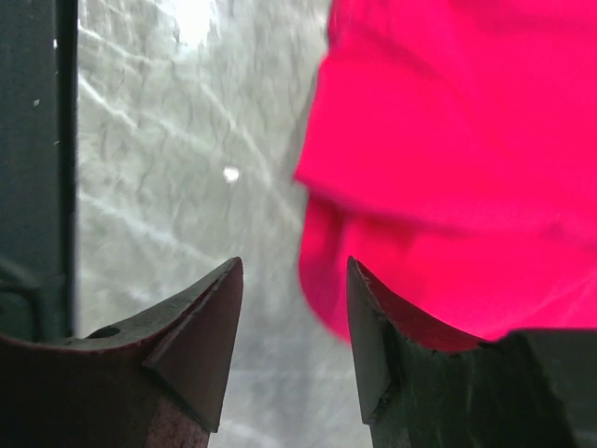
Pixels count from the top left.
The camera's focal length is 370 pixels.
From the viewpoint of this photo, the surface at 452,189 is 17.8 cm away.
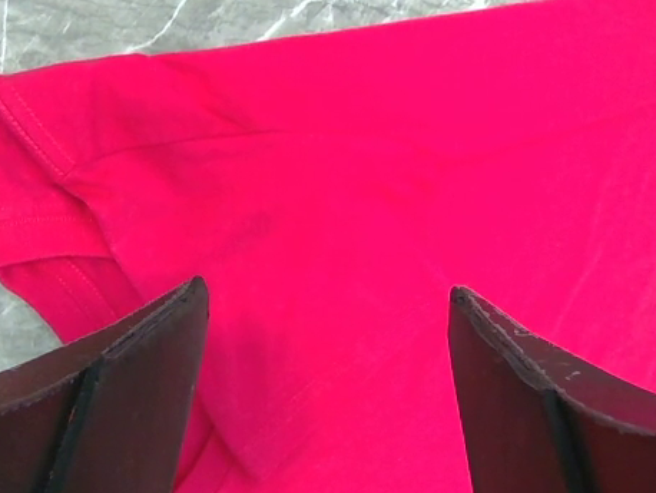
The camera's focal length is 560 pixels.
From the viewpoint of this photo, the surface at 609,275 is 45.2 cm away.
